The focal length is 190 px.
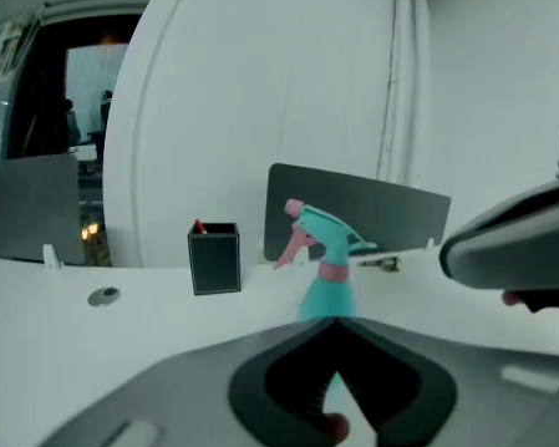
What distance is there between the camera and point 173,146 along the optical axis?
53.5 cm

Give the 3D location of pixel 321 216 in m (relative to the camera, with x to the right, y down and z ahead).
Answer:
(0.037, -0.007, 0.165)

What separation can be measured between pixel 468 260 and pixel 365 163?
2.705 feet

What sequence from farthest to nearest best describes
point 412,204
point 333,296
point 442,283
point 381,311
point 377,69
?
point 377,69, point 412,204, point 442,283, point 381,311, point 333,296

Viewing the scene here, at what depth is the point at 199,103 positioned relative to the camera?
525 millimetres

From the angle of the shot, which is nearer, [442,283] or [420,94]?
[442,283]

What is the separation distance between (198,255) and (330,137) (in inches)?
24.89

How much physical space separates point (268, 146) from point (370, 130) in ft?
1.59

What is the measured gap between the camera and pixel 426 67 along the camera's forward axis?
0.65 meters

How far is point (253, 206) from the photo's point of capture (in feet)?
2.16

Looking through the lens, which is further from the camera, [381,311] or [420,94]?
[420,94]

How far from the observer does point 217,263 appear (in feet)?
1.08

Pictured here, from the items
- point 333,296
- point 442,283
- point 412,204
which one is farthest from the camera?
point 412,204

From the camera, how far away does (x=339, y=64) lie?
2.000 ft

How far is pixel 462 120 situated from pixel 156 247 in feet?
4.48

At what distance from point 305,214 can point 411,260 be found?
1.813 feet

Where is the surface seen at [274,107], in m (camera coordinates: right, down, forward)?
(-0.033, -0.394, 0.594)

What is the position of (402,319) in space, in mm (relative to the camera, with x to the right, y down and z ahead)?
(212, 178, 266)

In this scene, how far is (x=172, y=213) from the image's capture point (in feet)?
1.90

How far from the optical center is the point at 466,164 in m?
0.56

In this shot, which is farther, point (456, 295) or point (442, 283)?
point (442, 283)

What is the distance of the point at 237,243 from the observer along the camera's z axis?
0.33 meters

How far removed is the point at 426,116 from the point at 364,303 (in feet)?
3.33
